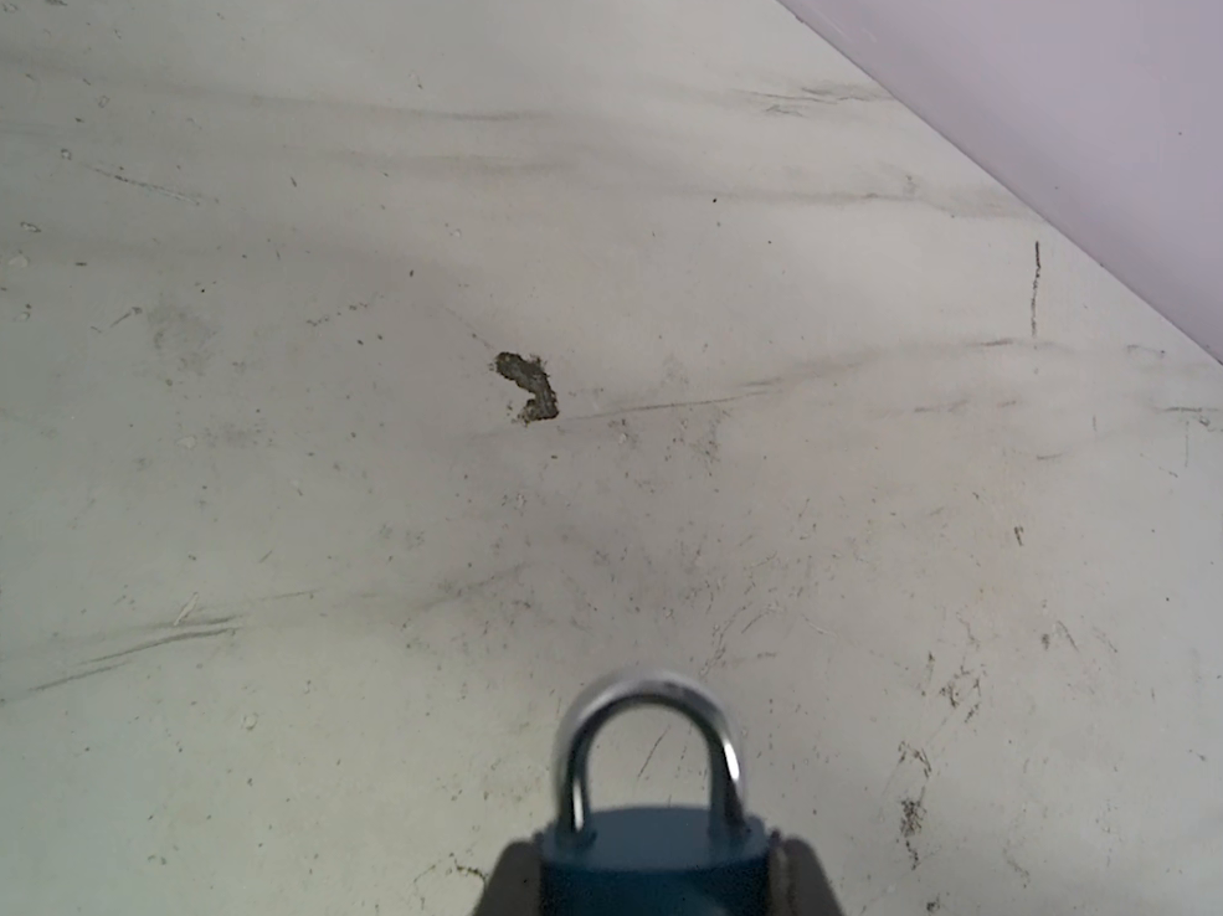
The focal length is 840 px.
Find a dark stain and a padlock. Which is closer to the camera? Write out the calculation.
Dark stain: pixel (513, 365), depth: about 33.4 cm
Padlock: pixel (653, 878), depth: about 8.2 cm
Compare the depths: 8.2 < 33.4
Answer: padlock
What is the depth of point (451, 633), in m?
0.295
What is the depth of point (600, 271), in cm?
36.8
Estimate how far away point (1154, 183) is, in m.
0.553
